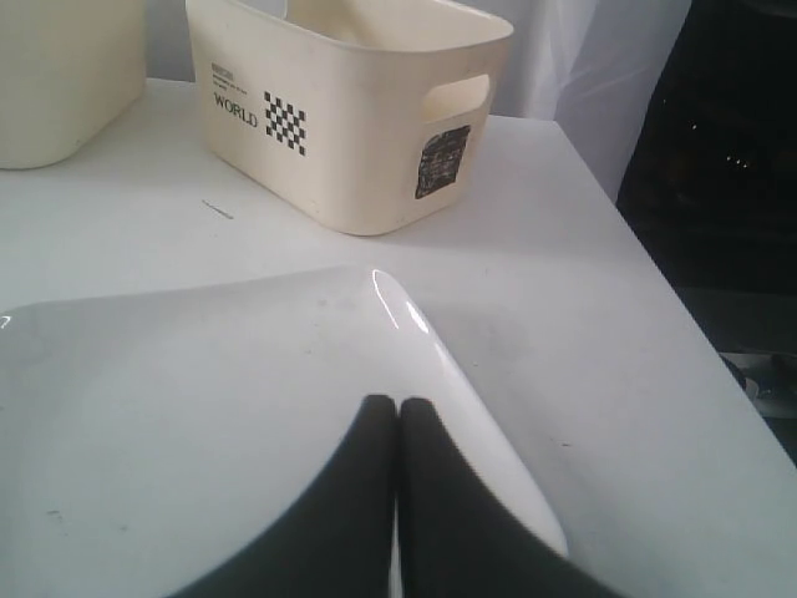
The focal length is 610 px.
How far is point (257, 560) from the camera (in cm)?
6.5
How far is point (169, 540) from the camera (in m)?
0.262
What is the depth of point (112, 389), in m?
0.325
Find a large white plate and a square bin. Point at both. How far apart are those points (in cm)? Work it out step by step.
Large white plate: pixel (187, 411), depth ≈ 31.9 cm
Square bin: pixel (361, 112), depth ≈ 39.4 cm
Offset across the image ≈ 19.4 cm
Depth offset = 39.4 - 31.9 = 7.5 cm
Straight-line distance = √(offset across the image² + depth offset²) = √(19.4² + 7.5²) = 20.8 cm
